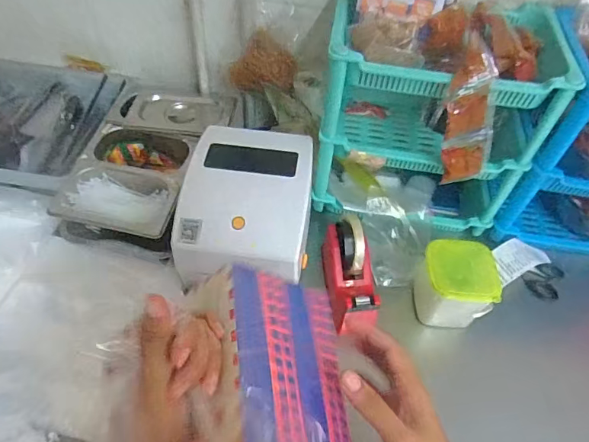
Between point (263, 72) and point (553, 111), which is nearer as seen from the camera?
point (553, 111)

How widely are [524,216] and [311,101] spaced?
43.7 cm

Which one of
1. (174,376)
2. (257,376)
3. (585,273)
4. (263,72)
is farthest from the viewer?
(585,273)

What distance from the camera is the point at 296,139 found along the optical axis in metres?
0.66

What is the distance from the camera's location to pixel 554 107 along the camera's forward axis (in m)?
0.55

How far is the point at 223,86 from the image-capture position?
794 mm

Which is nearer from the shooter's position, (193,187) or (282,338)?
(282,338)

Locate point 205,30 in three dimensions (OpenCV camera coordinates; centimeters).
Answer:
(-14.3, -30.5, 71.5)

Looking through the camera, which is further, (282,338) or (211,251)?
(211,251)

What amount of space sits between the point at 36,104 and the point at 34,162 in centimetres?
11.3

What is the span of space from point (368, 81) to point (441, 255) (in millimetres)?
252

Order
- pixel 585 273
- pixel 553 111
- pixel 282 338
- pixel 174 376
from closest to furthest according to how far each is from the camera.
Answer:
1. pixel 174 376
2. pixel 282 338
3. pixel 553 111
4. pixel 585 273

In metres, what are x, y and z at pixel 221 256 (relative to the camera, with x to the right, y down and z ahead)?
(-0.094, 0.045, 0.573)

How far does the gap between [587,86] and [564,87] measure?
2.9cm

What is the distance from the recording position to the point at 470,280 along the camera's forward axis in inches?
23.89

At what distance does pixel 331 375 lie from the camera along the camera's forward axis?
0.35 metres

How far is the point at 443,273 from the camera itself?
60.0 centimetres

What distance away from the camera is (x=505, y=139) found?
27.56 inches

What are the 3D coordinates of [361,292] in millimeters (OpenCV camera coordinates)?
(98, 104, 654)

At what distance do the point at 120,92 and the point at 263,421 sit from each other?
72.1cm

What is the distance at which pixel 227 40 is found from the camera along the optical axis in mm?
751

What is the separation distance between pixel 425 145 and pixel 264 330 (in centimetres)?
47.6

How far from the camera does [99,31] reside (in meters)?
0.78
